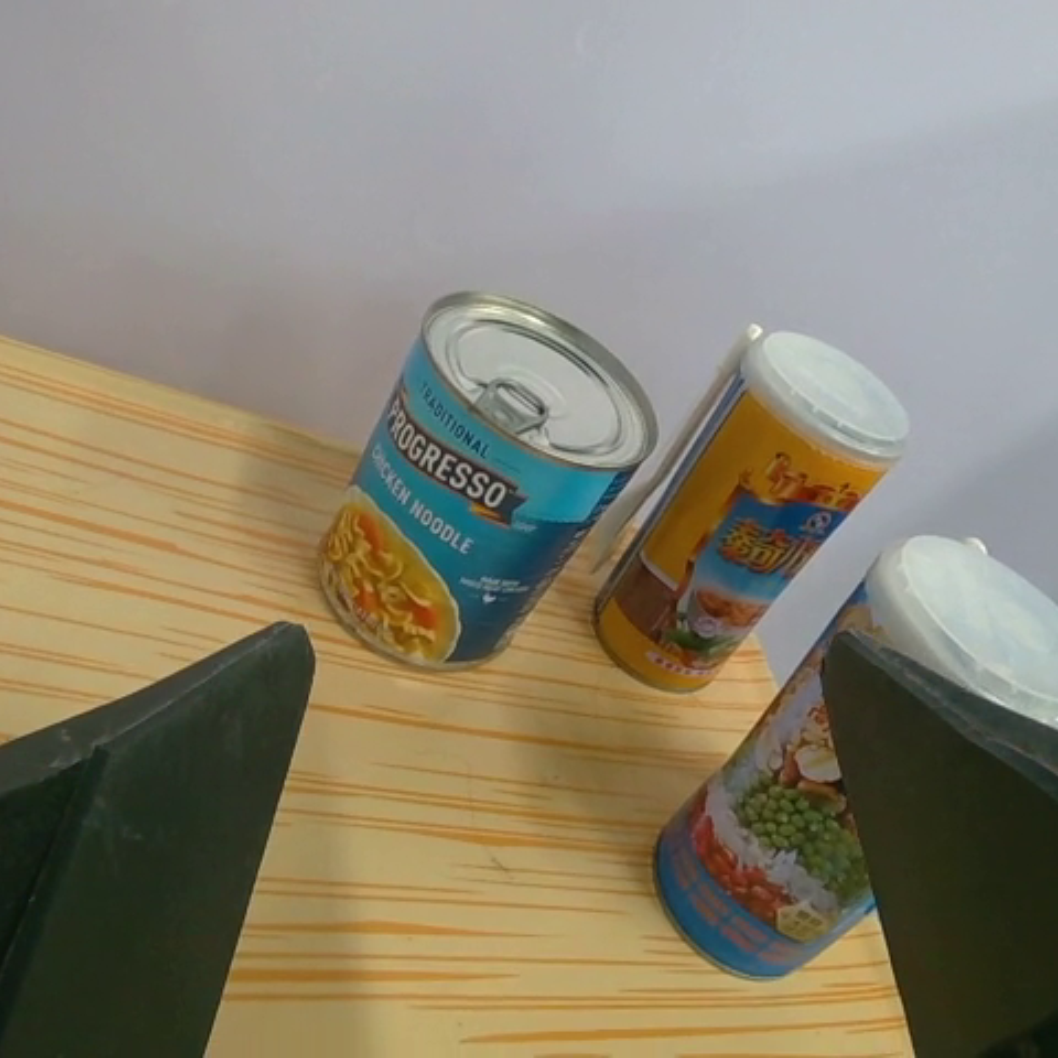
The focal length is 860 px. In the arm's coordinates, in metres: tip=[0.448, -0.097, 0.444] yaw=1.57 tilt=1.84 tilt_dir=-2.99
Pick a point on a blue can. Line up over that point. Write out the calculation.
Blue can: pixel (516, 428)
Spot straight below the gripper: (305, 997)
Error right in the picture: about -0.006 m, ignoring height (the point only appears right of the landing spot because of the viewpoint)
Error up in the picture: about 0.117 m
Picture right, in the arm's axes = (cos(yaw), sin(yaw)) = (cos(1.57), sin(1.57)) = (0.001, 1.000)
Picture up, in the arm's axes = (-sin(yaw), cos(yaw)) = (-1.000, 0.001)
Move = error right * picture right + error up * picture up = -0.006 * (0.001, 1.000) + 0.117 * (-1.000, 0.001) = (-0.117, -0.006) m
New position = tip + move = (0.448, -0.097) + (-0.117, -0.006) = (0.331, -0.103) m
Length of the move = sqrt((-0.117)^2 + (-0.006)^2) = 0.117 m
Already lined up (within 0.02 m)? 0.117 >= 0.02, so no
